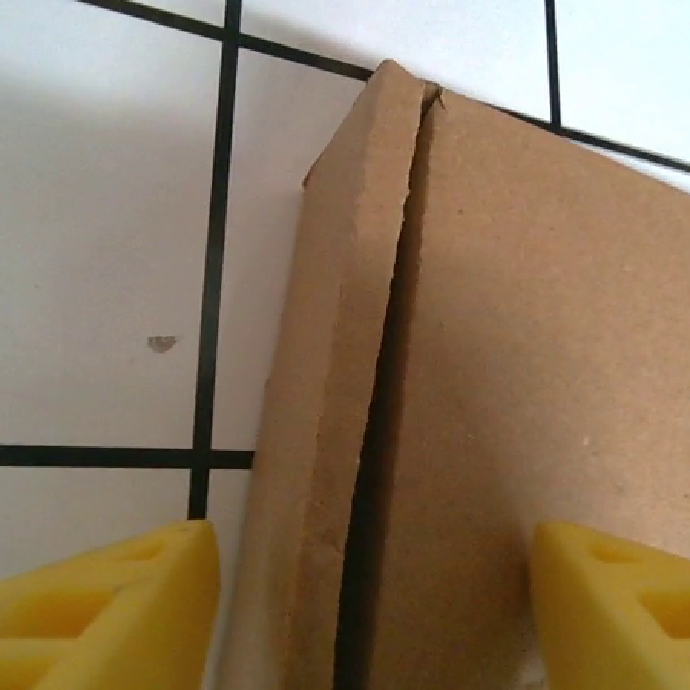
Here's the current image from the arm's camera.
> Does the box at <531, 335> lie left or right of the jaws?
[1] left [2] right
[2]
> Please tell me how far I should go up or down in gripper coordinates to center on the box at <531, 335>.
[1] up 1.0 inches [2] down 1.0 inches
[1]
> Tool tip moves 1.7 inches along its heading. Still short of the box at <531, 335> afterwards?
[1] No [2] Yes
[1]
